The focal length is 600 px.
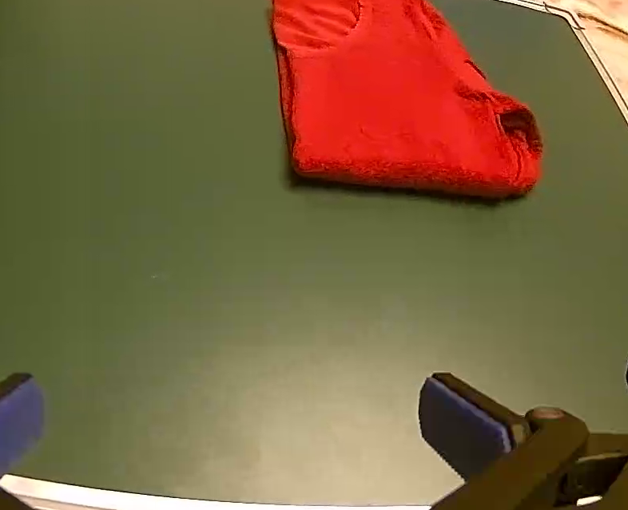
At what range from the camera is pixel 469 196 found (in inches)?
18.82

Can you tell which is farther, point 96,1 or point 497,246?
point 96,1

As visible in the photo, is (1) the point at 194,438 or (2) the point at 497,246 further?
(2) the point at 497,246

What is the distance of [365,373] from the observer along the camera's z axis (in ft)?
1.21

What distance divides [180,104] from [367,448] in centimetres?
31.3

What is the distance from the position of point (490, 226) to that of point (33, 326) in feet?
1.13

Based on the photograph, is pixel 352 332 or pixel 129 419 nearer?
pixel 129 419

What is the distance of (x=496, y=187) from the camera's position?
0.47m

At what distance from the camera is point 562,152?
1.761 ft

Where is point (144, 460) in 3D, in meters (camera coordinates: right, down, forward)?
(-0.092, 0.116, 0.311)

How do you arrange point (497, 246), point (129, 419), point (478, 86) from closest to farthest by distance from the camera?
point (129, 419) < point (497, 246) < point (478, 86)

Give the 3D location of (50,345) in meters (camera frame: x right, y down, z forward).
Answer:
(-0.160, 0.057, 0.340)

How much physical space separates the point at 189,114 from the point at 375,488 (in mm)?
322

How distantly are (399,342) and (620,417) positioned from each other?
0.577 ft

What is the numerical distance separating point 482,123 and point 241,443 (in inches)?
13.15

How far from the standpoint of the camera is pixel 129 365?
0.34 m

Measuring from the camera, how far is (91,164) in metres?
0.43

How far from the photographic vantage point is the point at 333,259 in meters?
0.42

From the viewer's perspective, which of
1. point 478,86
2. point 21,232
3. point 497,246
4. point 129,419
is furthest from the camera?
point 478,86

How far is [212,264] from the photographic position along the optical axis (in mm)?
396

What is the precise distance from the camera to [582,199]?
50.3 centimetres

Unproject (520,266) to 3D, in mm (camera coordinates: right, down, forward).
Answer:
(160, 10, 444)

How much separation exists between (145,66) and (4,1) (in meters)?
0.21
